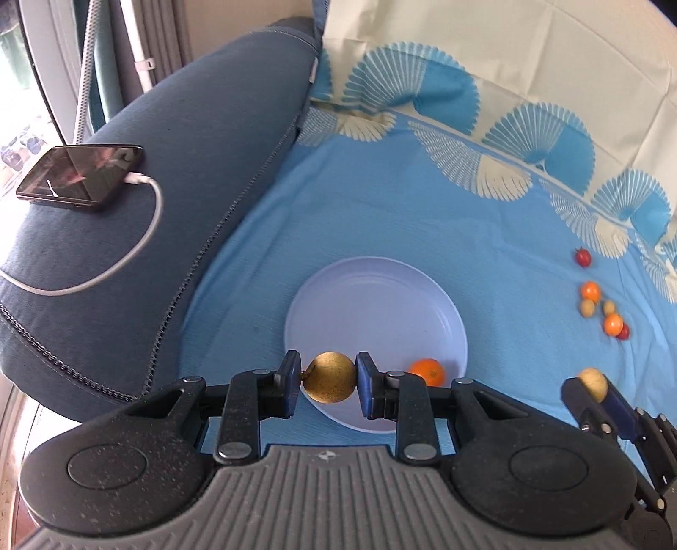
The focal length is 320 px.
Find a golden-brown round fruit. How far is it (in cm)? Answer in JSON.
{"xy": [330, 377], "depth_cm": 12.6}
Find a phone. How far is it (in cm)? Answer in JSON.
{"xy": [80, 178], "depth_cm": 20.4}
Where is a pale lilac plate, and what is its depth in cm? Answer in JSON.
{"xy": [360, 288], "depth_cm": 35.8}
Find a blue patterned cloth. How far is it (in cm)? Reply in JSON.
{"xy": [423, 236], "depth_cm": 41.8}
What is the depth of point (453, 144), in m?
0.508
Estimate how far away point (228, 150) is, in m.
0.329
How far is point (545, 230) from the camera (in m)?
0.450
